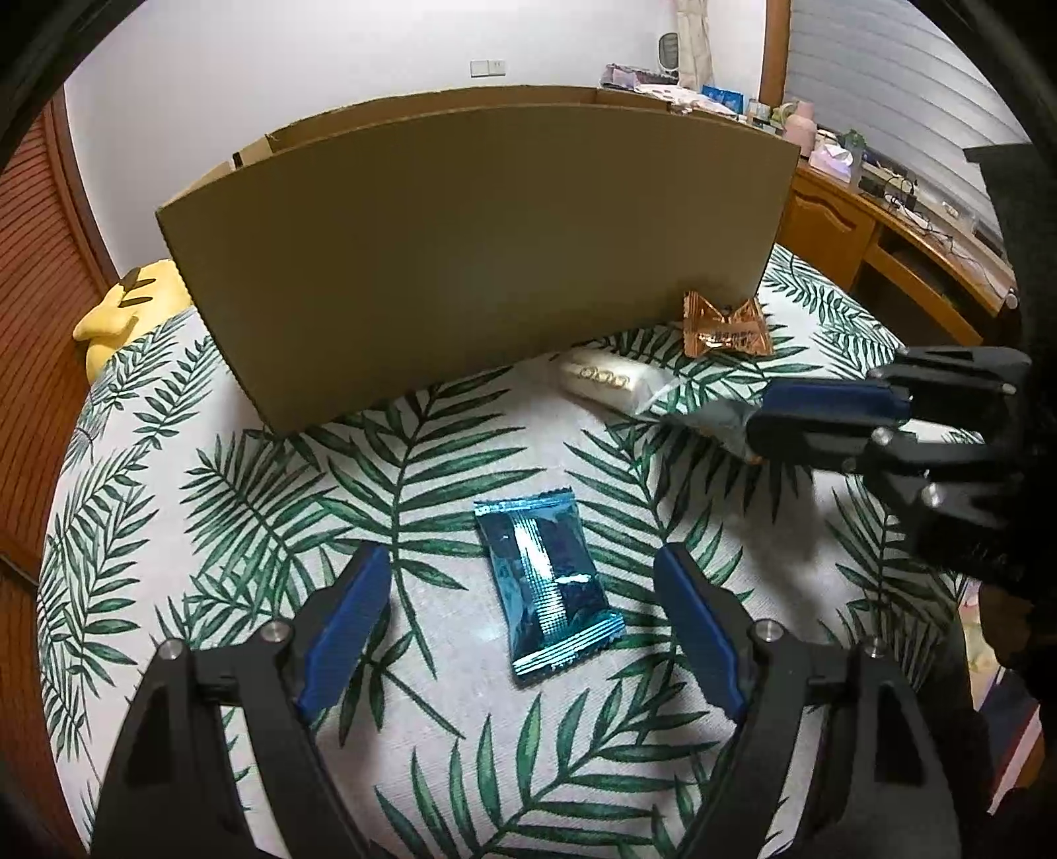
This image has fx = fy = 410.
The real-world width of the shiny blue pack at 546,582 is close to 3.2 centimeters.
The shiny blue pack at 546,582 appears at a camera distance of 12.0 centimeters.
In the depth comparison of the cloth at 410,661 and the shiny orange pack at 725,329, the closer one is the cloth.
Of the two, the white pack at 608,380 and the box at 476,252, the farther is the white pack.
